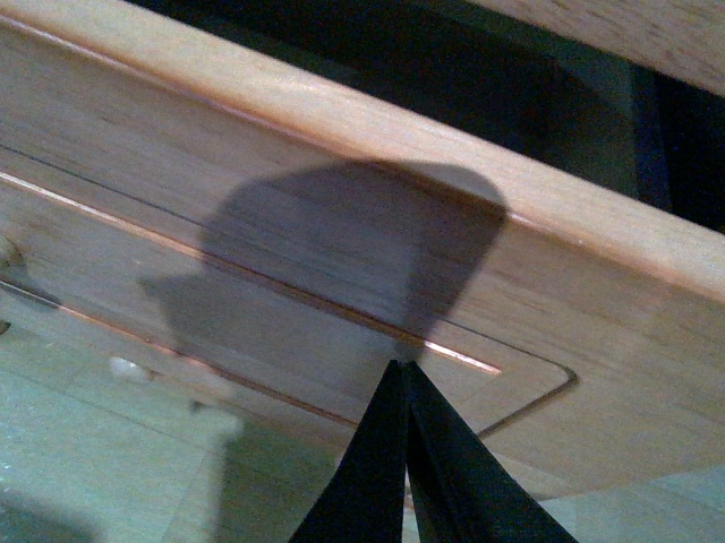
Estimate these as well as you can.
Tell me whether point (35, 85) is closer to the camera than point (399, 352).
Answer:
yes
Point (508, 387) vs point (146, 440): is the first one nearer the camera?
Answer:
yes
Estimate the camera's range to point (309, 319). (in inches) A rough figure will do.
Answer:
4
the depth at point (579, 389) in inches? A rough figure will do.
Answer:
4
